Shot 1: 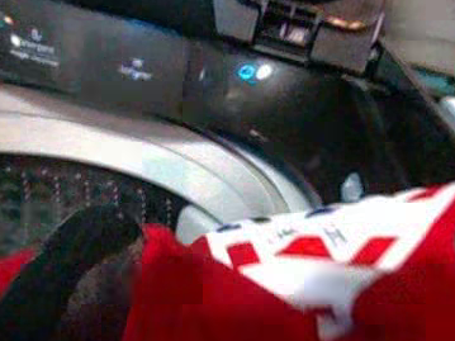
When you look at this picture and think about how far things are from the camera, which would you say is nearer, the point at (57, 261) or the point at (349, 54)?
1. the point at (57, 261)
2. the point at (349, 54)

1.

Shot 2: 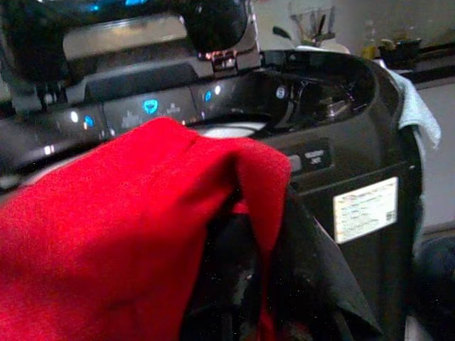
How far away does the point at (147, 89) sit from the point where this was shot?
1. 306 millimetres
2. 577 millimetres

2.

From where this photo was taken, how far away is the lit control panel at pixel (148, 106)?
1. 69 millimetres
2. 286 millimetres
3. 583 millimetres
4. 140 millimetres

3.

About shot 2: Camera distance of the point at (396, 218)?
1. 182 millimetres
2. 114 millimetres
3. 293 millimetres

3.

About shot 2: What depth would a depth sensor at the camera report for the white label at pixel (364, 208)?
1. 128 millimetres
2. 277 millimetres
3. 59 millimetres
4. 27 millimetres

2.

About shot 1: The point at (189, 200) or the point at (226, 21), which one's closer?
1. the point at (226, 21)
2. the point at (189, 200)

1.

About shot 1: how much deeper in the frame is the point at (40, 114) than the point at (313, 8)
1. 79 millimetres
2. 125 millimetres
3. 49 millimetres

1.

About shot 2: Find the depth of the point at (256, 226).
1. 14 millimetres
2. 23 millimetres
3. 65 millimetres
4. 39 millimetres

3.

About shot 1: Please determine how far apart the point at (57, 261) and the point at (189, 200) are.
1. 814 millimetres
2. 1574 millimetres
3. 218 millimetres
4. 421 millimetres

4.

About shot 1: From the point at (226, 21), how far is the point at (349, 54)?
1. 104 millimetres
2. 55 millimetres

1.

